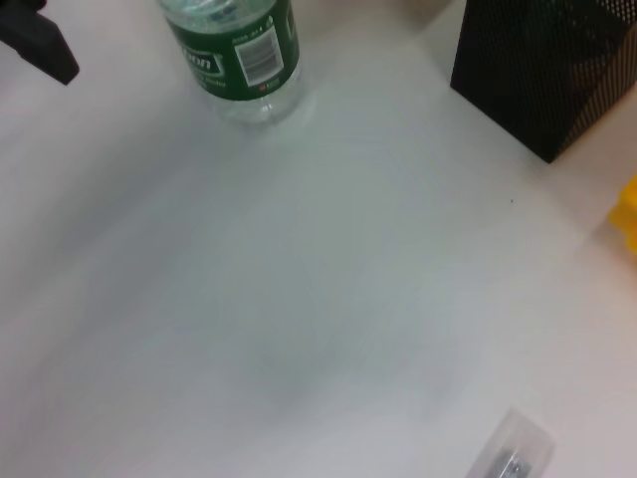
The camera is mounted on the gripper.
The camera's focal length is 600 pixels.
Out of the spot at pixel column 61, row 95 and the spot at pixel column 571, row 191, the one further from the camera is the spot at pixel column 61, row 95.
